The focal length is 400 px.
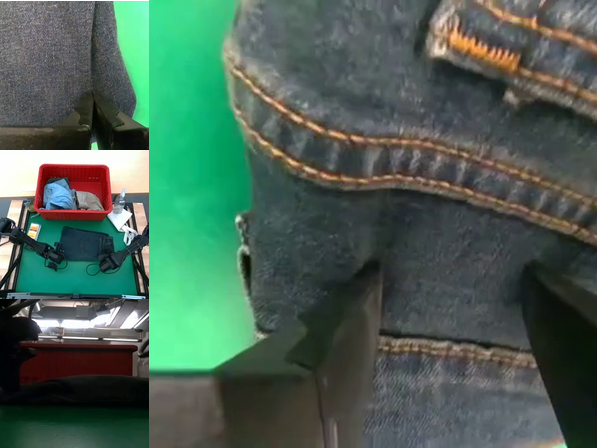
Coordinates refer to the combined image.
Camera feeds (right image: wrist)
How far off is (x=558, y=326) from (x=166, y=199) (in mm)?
94

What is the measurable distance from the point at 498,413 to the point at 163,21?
5.13 inches

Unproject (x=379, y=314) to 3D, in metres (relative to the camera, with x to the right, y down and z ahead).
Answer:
(0.002, 0.022, 0.099)

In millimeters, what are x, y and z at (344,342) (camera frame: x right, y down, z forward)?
(-5, 21, 70)

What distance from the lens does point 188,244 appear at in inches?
4.15

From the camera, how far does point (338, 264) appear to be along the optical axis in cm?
10.2

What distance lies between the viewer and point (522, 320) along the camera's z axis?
111 mm

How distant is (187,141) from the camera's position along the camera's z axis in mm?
97

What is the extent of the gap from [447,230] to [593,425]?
5.2 cm

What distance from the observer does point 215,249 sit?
108 millimetres

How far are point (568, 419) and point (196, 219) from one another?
0.097 m

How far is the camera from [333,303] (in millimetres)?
82

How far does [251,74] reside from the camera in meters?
0.086

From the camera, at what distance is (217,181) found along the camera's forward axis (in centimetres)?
10.1

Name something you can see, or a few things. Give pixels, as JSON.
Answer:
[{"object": "orange-stitched waistband", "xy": [449, 187]}]
